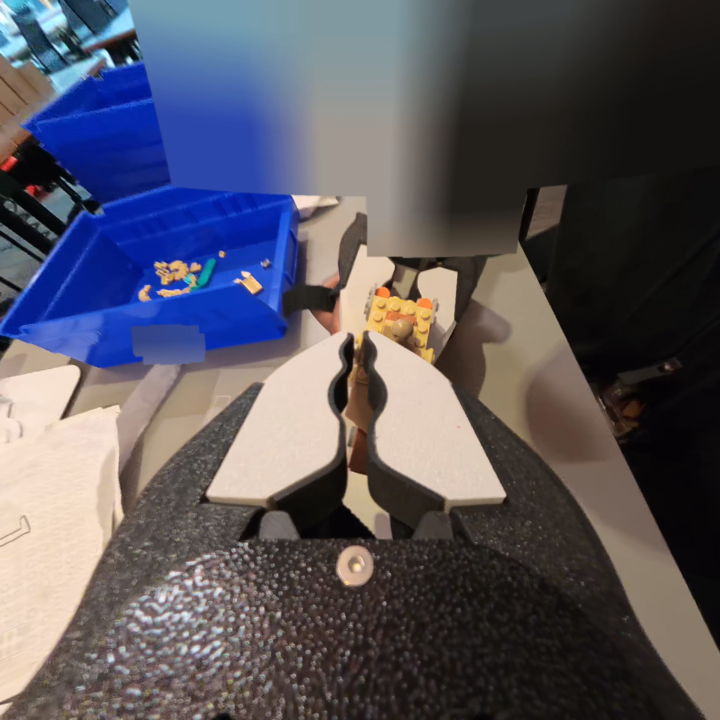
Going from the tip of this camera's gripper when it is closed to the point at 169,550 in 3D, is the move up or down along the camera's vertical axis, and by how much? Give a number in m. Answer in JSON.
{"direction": "down", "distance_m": 0.045}

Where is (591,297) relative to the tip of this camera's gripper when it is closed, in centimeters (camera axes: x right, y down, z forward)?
(19.9, -4.2, 11.6)

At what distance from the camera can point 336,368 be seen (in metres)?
0.10

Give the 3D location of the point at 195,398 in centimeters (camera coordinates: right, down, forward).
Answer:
(-18.6, 4.3, 34.2)

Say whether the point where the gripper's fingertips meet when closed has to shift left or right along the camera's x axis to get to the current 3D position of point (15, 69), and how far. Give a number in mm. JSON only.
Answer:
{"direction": "left", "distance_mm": 2046}

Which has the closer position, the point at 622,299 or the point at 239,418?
the point at 239,418

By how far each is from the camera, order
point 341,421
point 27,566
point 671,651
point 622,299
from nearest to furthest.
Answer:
point 341,421, point 671,651, point 622,299, point 27,566

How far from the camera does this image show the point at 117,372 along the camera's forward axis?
0.39m

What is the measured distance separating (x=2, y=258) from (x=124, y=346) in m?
3.68

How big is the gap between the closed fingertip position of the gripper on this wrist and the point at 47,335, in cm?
37.3

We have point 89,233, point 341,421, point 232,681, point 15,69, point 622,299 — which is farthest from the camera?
point 15,69

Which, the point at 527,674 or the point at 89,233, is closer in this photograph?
the point at 527,674

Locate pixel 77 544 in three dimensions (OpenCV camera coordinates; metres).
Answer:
(-0.243, 0.159, 0.261)

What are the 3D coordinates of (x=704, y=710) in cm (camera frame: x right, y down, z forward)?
(18.4, 18.7, 16.1)

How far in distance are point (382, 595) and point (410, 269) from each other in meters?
0.21

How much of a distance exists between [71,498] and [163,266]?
1.120ft

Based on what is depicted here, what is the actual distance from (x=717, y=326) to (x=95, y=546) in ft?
1.55

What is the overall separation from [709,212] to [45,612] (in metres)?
0.52

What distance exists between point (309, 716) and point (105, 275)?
0.56 meters

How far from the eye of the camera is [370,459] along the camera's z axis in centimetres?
7.1

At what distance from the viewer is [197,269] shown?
1.491ft

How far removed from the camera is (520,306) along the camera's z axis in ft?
1.01

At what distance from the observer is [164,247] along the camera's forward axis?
1.516 feet

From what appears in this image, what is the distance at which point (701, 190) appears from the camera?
0.532ft

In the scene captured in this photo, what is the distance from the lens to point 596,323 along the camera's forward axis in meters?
0.26

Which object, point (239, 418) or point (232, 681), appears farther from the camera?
point (239, 418)

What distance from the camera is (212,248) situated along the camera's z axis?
46.4 cm
